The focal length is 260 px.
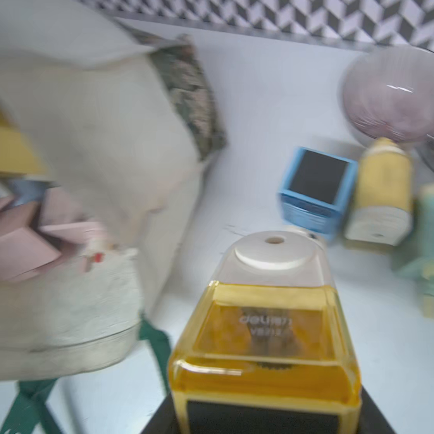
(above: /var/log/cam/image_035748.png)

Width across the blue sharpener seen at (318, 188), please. 5.7 centimetres.
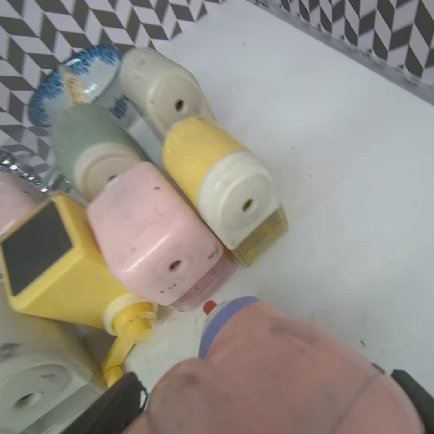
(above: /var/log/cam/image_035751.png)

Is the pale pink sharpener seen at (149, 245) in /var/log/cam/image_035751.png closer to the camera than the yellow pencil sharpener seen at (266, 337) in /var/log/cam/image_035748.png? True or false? False.
